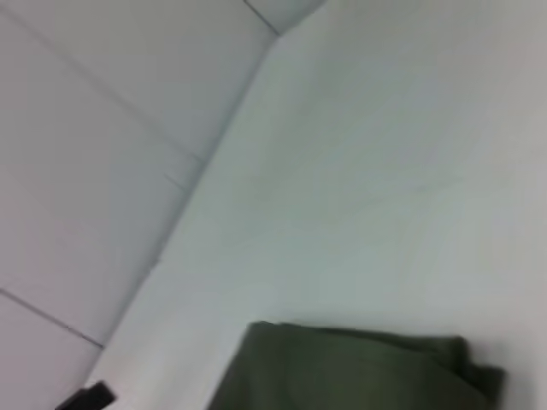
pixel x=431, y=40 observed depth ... 24 inches
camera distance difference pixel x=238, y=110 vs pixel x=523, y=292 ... 29 inches
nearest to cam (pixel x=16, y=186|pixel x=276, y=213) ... pixel x=276, y=213
